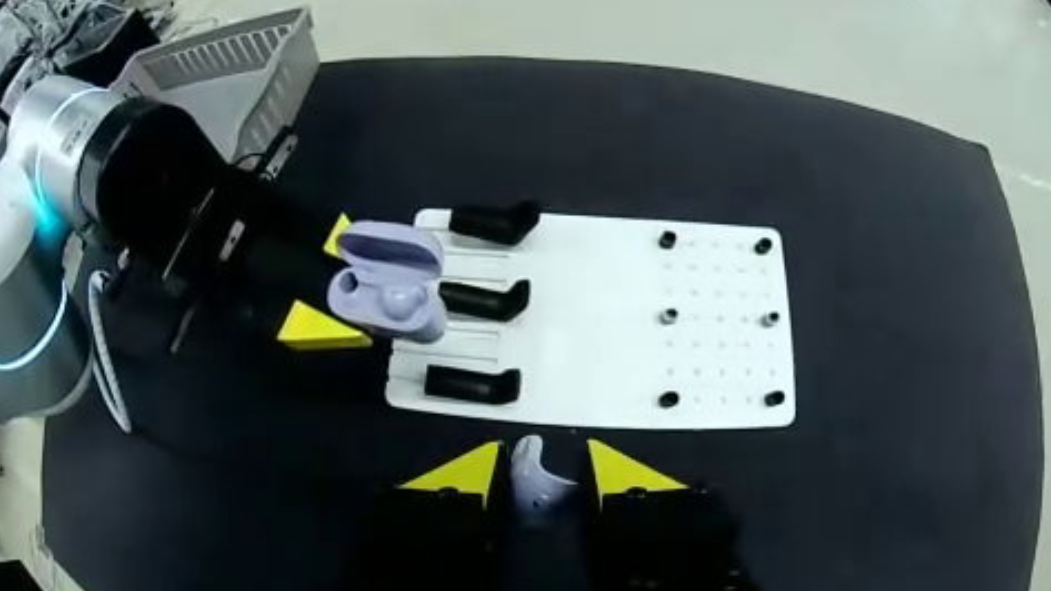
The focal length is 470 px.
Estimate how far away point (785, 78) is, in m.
1.401
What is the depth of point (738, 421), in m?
0.306
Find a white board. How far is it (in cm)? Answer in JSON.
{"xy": [594, 349], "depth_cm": 32.6}
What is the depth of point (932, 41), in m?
1.530
